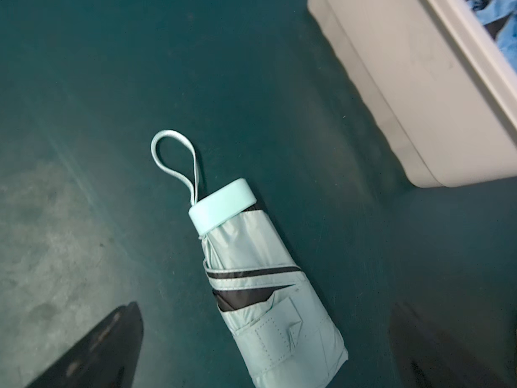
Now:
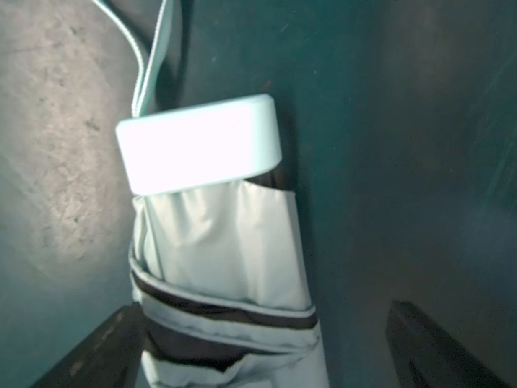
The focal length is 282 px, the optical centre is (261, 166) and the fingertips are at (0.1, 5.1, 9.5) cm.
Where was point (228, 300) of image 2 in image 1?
[255, 267]
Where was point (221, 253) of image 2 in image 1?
[245, 246]
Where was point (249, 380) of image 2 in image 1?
[280, 303]
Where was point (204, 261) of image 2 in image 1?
[239, 251]
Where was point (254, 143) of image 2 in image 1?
[242, 194]
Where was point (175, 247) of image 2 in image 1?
[226, 248]
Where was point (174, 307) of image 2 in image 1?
[232, 278]
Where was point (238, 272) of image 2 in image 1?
[255, 253]
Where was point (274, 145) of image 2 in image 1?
[250, 193]
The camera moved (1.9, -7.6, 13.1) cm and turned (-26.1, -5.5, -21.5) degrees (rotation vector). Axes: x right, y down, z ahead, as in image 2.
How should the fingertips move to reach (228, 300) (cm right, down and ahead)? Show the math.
Match in image 1: (255, 267)
Lens distortion: small
Without the rotation = (255, 267) rotated by (26.1, 5.5, 21.5) degrees = (270, 133)
Shift in y = 133 − 300 = -167 px
Pixels from centre = 133 − 166 = -33 px
Depth = (focal length × move down − pixels from centre × move ahead) ÷ shift = (282 × (-7.6) − (-33) × 13.1) ÷ (-167) = (-2143.2 − (-432.3)) ÷ (-167) = -1710.9 ÷ (-167) = 10.2 cm
Right of the camera ≈ -1.2 cm
Down from the camera ≈ 4.5 cm
From the fingertips = (right, down, depth) − fingertips = (-1.2, 4.5, 10.2) − (0.1, 5.1, 9.5) = (-1.3, -0.6, 0.7) cm
Would closing now pinch that exact spot? maybe
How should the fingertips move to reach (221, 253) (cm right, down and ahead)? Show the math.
Match in image 1: (245, 246)
Lens distortion: small
Without the rotation = (245, 246) rotated by (26.1, 5.5, 21.5) degrees = (268, 112)
Shift in y = 112 − 253 = -141 px
Pixels from centre = 112 − 166 = -54 px
Depth = (focal length × move down − pixels from centre × move ahead) ÷ shift = (282 × (-7.6) − (-54) × 13.1) ÷ (-141) = (-2143.2 − (-707.4)) ÷ (-141) = -1435.8 ÷ (-141) = 10.2 cm
Right of the camera ≈ -1.4 cm
Down from the camera ≈ 2.9 cm
From the fingertips = (right, down, depth) − fingertips = (-1.4, 2.9, 10.2) − (0.1, 5.1, 9.5) = (-1.5, -2.2, 0.7) cm
Would closing now pinch that exact spot? maybe
